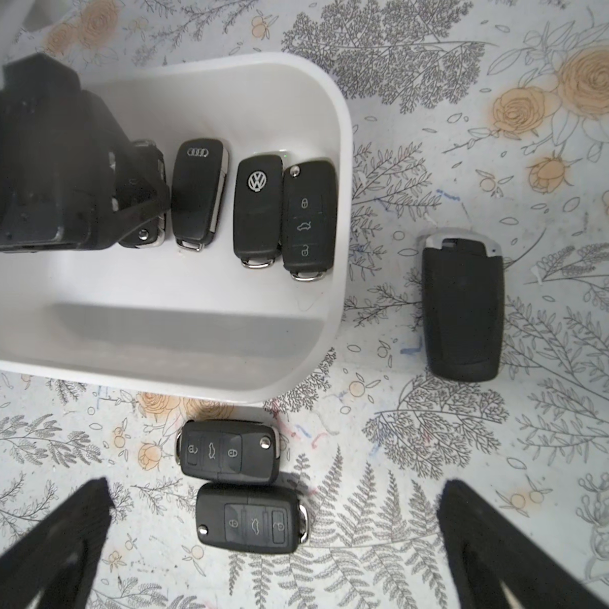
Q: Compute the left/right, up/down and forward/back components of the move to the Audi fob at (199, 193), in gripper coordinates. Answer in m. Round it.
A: 0.05 metres left; 0.05 metres up; 0.17 metres forward
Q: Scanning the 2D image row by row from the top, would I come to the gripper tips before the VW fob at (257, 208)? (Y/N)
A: N
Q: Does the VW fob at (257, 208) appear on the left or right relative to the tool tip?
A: Left
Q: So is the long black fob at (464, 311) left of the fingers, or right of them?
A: Right
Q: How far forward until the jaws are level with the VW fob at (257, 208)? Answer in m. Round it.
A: ~0.15 metres
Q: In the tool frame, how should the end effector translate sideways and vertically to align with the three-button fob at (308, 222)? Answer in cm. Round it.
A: 2 centimetres right; 4 centimetres up
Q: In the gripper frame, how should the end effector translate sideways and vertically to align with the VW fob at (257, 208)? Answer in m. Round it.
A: 0.01 metres left; 0.04 metres up
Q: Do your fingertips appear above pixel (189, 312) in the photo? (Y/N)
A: N
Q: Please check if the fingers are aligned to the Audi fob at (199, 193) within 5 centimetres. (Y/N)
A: N
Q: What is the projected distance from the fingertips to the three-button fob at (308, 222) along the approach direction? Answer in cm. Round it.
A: ~14 centimetres
